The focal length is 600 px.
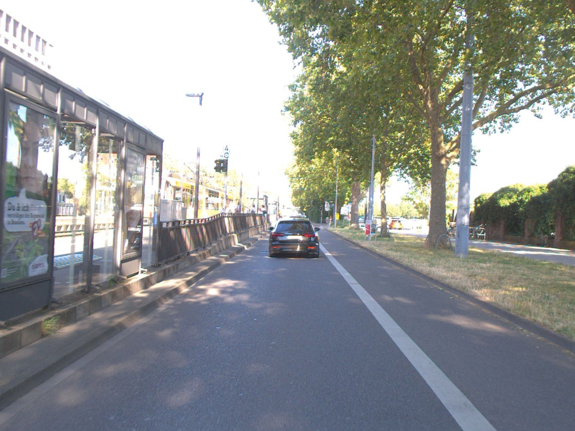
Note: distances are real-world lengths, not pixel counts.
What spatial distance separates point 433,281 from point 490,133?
79.9 ft

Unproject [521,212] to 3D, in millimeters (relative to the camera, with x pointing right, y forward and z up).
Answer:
(15631, 39403, 175)

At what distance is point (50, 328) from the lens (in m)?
6.65

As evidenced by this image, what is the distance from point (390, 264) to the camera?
62.2ft

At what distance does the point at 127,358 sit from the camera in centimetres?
621

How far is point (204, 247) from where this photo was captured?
19214 millimetres

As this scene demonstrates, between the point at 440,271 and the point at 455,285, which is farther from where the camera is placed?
the point at 440,271

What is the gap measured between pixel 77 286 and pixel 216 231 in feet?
42.6

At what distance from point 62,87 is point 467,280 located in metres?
9.57

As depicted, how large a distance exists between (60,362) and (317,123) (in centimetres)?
3747

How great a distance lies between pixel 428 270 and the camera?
15.2 m

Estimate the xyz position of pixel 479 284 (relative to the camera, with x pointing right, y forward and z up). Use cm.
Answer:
(410, 1265, -139)

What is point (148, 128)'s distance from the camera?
12298mm

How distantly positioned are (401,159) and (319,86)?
11104 mm

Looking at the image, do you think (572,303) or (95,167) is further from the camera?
(572,303)

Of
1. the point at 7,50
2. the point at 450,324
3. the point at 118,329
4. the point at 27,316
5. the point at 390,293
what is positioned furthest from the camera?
the point at 390,293

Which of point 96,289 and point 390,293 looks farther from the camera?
point 390,293

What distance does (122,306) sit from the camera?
8.76 meters

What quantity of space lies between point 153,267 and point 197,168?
6.41 meters

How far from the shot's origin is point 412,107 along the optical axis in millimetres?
32111

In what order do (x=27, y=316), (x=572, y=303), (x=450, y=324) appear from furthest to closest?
1. (x=572, y=303)
2. (x=450, y=324)
3. (x=27, y=316)

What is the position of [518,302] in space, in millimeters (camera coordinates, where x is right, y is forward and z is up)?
(3764, 9637, -1349)

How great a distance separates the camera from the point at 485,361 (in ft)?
20.8
